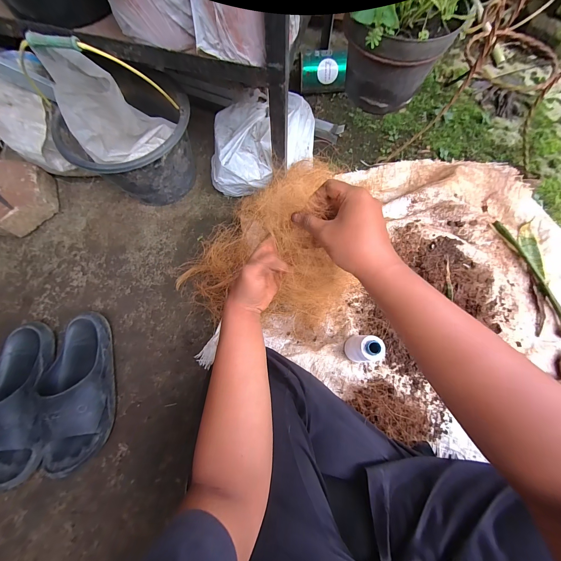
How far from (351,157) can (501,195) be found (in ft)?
1.301

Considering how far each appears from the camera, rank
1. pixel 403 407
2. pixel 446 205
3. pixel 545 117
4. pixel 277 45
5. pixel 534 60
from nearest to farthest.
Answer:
pixel 277 45
pixel 403 407
pixel 446 205
pixel 545 117
pixel 534 60

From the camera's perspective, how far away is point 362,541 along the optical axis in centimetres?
37.3

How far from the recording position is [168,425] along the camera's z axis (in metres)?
0.527

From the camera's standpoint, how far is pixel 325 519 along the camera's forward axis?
1.149 feet

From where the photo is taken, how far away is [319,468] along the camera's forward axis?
1.261ft

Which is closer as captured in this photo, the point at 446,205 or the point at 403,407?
the point at 403,407

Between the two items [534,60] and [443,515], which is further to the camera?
[534,60]

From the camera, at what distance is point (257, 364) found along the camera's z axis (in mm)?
359

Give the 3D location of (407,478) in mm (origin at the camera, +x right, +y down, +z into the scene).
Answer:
(204, 318, 402)

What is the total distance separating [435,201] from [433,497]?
0.585 metres

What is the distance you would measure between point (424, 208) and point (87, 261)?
856 millimetres

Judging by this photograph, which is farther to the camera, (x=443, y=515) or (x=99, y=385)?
(x=99, y=385)

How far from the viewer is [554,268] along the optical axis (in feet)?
1.970

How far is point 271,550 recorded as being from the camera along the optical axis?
33.0 cm

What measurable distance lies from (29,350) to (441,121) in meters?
1.223

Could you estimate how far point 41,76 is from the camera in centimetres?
48.3

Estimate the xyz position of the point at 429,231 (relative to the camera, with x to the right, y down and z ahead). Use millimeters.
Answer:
(382, -127, 642)

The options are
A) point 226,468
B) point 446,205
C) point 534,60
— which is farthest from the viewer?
point 534,60

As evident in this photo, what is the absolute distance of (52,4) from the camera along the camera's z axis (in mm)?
425

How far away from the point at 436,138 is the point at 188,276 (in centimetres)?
79.8

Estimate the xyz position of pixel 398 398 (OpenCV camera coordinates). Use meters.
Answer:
(0.238, 0.238, 0.504)

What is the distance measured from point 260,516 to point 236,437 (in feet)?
0.325
